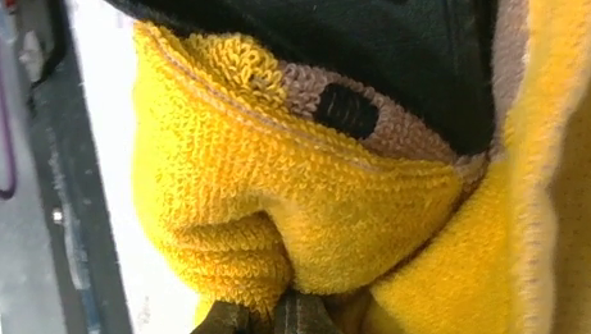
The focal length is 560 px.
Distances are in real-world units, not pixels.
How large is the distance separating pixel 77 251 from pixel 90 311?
0.038m

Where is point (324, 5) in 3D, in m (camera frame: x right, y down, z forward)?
(0.005, -0.026, 0.091)

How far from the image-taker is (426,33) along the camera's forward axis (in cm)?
8.9

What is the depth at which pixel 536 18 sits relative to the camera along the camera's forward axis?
8.3 cm

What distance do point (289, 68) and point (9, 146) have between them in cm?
42.5

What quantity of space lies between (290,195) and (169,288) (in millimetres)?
168

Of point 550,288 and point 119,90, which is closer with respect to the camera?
point 550,288

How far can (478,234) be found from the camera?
3.81 inches

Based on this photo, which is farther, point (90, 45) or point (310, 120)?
point (90, 45)

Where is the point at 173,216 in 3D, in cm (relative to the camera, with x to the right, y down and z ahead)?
(-2.3, 0.9, 10.4)

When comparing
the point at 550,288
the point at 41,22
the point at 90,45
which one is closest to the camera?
the point at 550,288

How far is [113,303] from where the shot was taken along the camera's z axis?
310 millimetres

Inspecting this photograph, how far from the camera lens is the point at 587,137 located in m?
0.087

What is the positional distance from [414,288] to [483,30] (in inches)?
1.94

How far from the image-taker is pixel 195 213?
4.01 inches

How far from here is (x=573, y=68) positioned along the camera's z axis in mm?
80

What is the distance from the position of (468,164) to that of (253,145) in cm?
3.8

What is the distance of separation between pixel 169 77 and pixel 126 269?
0.704ft

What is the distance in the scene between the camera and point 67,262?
0.361 metres

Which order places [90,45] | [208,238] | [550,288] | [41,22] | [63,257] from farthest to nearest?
[63,257] > [41,22] > [90,45] > [208,238] > [550,288]

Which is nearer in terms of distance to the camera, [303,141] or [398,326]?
[303,141]

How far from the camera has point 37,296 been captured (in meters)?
0.443

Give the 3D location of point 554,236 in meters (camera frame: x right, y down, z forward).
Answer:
(0.041, 0.011, 0.087)
